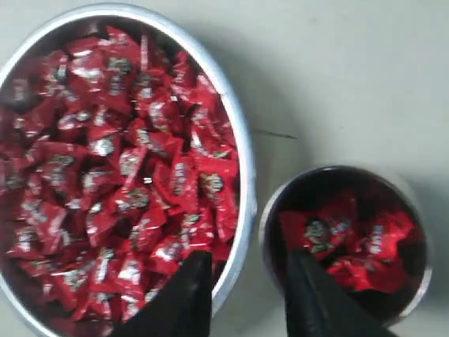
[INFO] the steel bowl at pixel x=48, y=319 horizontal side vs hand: Left.
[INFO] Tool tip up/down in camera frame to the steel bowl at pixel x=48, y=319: Down.
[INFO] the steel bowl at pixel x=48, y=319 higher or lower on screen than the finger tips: Lower.
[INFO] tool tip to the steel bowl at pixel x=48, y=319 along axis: 12 cm.
